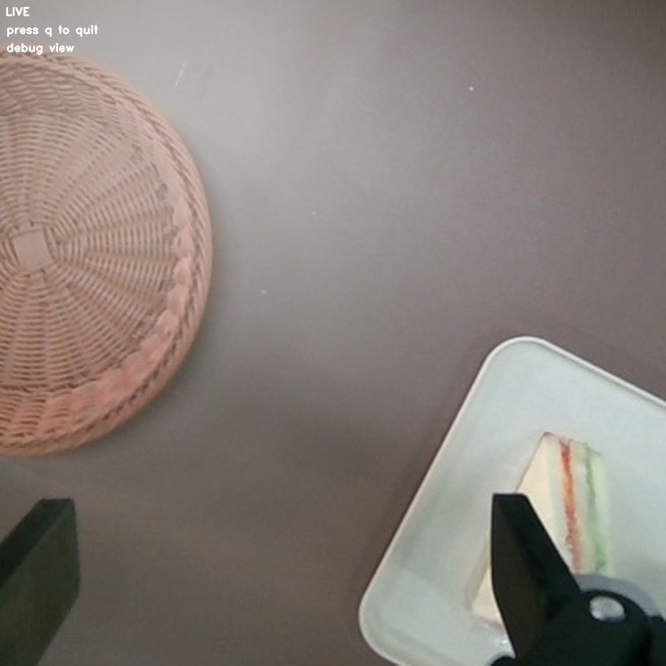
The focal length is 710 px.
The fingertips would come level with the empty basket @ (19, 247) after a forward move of 39 cm.
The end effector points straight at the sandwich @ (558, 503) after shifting 17 cm to the right and 18 cm down.
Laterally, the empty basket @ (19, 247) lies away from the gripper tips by 23 cm to the left.
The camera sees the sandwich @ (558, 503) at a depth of 49 cm.
